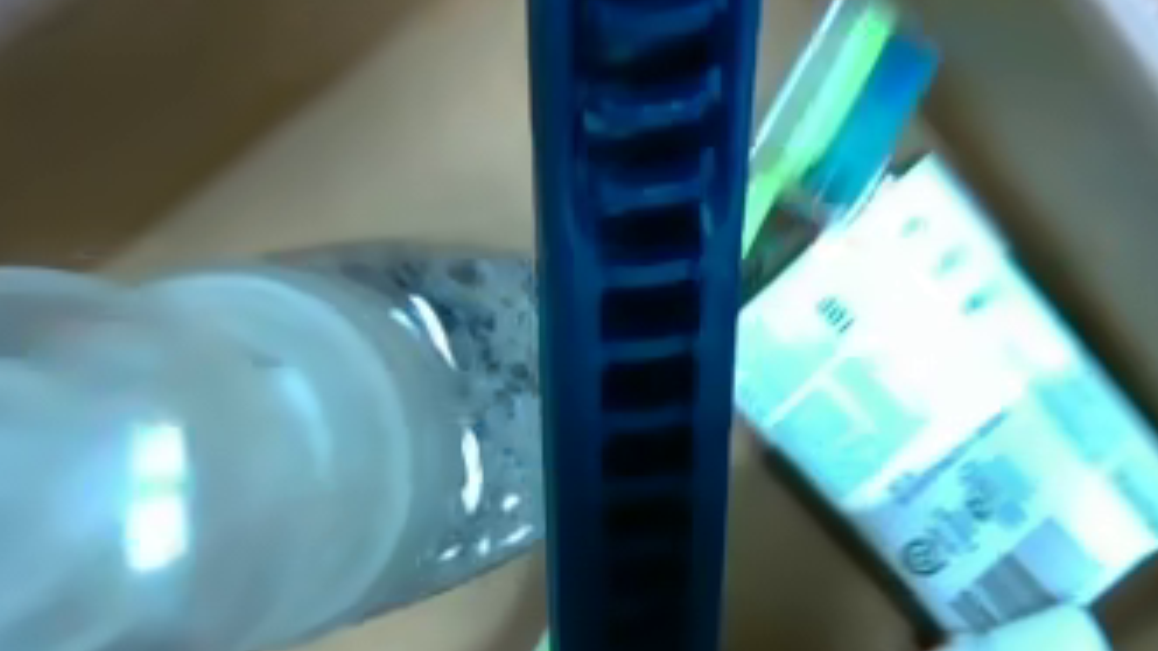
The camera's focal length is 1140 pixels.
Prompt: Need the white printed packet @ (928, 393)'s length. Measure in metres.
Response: 0.084 metres

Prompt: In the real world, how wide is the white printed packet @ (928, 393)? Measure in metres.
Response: 0.052 metres

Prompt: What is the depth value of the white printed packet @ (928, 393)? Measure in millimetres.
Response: 207 millimetres

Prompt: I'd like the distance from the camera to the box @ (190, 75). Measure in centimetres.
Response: 18.1 centimetres

